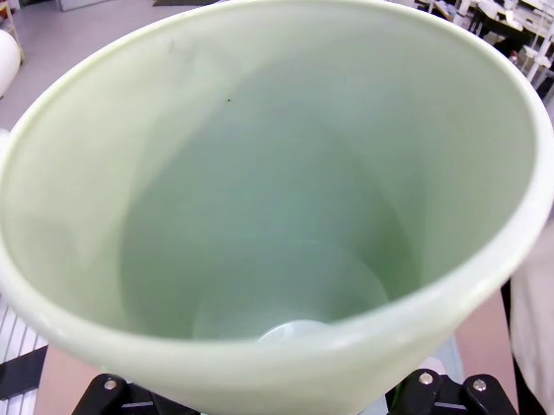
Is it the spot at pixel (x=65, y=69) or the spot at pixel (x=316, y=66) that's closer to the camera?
The spot at pixel (x=316, y=66)
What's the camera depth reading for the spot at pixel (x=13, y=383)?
Roughly 0.419 m
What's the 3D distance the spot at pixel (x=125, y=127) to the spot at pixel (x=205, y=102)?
Roughly 0.029 m
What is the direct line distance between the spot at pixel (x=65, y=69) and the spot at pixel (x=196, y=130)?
Roughly 2.787 m
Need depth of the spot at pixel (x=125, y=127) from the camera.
Roughly 0.106 m
